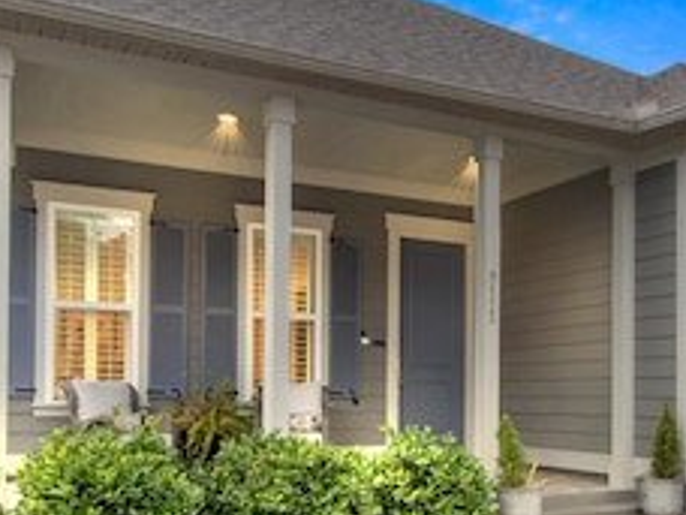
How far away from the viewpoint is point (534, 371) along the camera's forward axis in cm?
911

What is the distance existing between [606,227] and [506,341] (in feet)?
6.30

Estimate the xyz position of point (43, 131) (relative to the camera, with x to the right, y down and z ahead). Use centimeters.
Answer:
(-264, -105, 796)

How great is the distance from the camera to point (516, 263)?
376 inches

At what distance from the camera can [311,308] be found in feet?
28.1

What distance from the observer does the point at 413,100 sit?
722cm

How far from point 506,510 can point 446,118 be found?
3347 mm

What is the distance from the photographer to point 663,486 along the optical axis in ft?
22.6

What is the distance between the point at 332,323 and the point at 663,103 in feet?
12.5

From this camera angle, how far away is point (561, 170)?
8870mm

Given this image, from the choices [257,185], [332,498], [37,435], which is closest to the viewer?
[332,498]

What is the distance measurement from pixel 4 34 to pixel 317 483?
11.8ft

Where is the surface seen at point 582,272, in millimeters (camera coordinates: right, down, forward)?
(2516, 193, 8609)

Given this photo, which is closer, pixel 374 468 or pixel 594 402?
pixel 374 468

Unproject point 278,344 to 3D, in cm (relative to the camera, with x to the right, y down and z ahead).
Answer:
(-48, 70, 638)

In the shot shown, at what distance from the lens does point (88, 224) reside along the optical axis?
314 inches

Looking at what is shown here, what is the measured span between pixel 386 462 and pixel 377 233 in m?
3.93

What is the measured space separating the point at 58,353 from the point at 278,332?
237 cm

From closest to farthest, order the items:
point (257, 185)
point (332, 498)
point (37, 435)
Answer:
point (332, 498) → point (37, 435) → point (257, 185)

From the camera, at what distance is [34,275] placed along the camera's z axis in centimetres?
762

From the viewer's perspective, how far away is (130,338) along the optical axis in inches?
310

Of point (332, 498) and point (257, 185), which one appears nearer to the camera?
point (332, 498)

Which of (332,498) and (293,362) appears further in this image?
(293,362)
